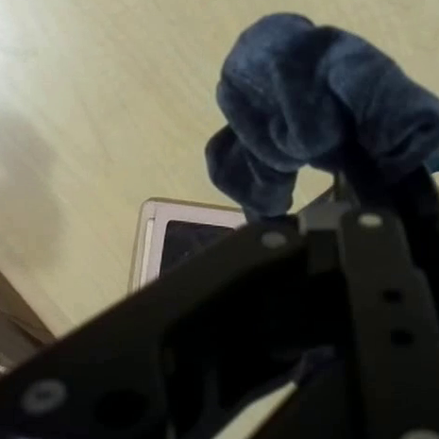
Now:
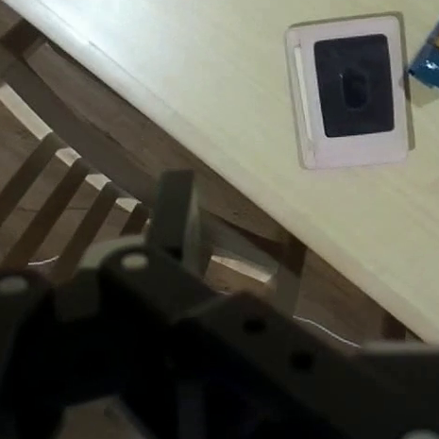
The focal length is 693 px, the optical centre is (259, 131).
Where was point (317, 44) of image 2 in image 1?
[170, 223]
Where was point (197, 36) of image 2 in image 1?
[55, 185]
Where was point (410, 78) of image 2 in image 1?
hidden
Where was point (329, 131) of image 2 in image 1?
hidden
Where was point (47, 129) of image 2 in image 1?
out of view
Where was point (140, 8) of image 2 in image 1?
[4, 146]
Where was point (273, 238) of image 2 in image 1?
hidden
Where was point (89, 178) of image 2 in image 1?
out of view
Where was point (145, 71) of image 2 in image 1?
out of view
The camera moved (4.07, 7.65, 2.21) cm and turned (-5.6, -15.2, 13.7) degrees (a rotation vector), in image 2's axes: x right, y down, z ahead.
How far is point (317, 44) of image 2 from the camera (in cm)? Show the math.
Same point in image 1: (170, 223)
Lens distortion: small
With the camera's turn undone = (170, 223) rotated by (5.6, 15.2, -13.7) degrees = (370, 152)
Disparity in y = 152 - 44 = 108 px
Pixels from centre = 152 - 131 = 21 px
Depth = (focal length · move down - pixels from centre · move ahead) / disparity = (693 · 7.65 - 21 · 2.21) / 108 = (5301.45 - 46.41) / 108 = 5255.04 / 108 = 48.7 cm
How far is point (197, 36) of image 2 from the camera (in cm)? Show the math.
Same point in image 1: (55, 185)
Lens distortion: small
With the camera's turn undone = (55, 185) rotated by (5.6, 15.2, -13.7) degrees = (253, 140)
Disparity in y = 140 - 36 = 104 px
Pixels from centre = 140 - 131 = 9 px
Depth = (focal length · move down - pixels from centre · move ahead) / disparity = (693 · 7.65 - 9 · 2.21) / 104 = (5301.45 - 19.89) / 104 = 5281.56 / 104 = 50.8 cm
